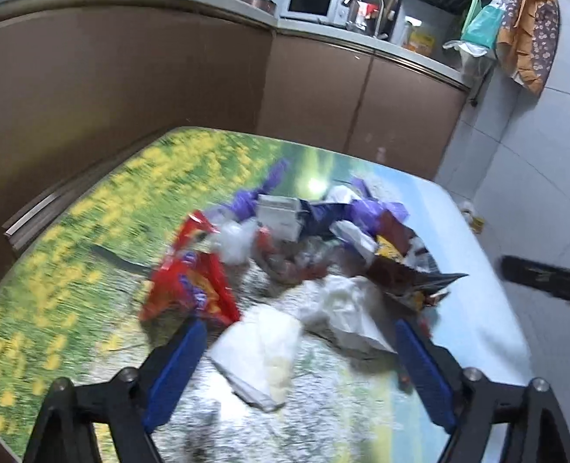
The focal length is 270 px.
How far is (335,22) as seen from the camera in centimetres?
123.0

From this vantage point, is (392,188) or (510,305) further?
(392,188)

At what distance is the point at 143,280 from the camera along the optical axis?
20.8 cm

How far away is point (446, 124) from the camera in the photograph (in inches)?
38.77

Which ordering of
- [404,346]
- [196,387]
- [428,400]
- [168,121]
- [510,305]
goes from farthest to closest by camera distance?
1. [168,121]
2. [510,305]
3. [196,387]
4. [404,346]
5. [428,400]

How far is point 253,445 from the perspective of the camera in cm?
12.2

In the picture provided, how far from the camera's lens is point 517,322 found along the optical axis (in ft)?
0.75

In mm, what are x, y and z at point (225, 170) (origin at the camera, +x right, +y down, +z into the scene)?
(-89, -91, 386)

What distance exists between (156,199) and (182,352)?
0.27m

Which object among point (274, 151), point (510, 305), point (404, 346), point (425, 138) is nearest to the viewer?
point (404, 346)

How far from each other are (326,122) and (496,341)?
113.7cm

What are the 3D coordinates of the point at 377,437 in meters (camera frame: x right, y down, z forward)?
(0.060, 0.138, 0.132)

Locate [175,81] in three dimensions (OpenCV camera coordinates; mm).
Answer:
(-278, -378, 557)

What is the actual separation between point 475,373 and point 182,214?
29.6 cm

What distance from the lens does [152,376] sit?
0.07 m

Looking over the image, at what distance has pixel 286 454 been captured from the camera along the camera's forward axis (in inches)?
4.72

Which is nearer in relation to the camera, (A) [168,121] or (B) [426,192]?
(B) [426,192]

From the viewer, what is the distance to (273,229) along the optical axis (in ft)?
0.77

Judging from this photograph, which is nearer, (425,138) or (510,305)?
(510,305)

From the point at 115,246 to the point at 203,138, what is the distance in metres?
0.32

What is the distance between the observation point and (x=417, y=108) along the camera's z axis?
0.99m

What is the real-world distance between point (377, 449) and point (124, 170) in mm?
450

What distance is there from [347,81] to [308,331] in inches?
44.63
